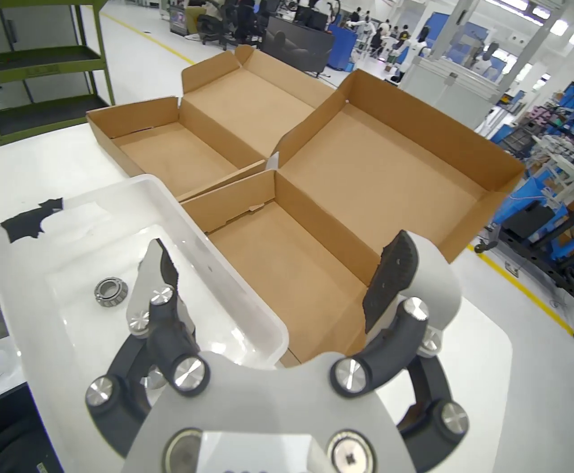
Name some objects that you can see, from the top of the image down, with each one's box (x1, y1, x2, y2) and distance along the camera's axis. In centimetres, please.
black office chair: [197, 0, 236, 51]; 301.5 cm
black office chair: [234, 0, 263, 46]; 317.3 cm
white humanoid robot: [345, 20, 376, 41]; 409.7 cm
white humanoid robot: [470, 43, 499, 76]; 176.2 cm
open brown cardboard box: [182, 45, 334, 158]; 53.0 cm
open brown cardboard box: [182, 71, 524, 366]; 37.6 cm
open brown cardboard box: [87, 97, 266, 201]; 49.7 cm
white plastic bin: [0, 175, 288, 472]; 24.2 cm
metal roller bearing: [94, 277, 128, 307]; 28.2 cm

